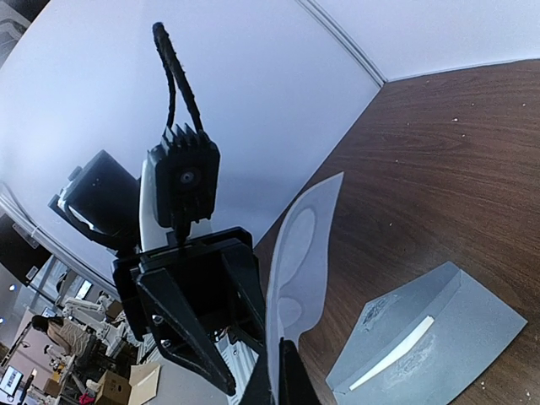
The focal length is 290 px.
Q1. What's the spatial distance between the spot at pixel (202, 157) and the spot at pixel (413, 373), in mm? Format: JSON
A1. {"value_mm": 295}

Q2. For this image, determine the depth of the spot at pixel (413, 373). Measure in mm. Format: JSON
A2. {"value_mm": 242}

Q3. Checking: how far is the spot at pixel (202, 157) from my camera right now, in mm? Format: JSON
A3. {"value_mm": 138}

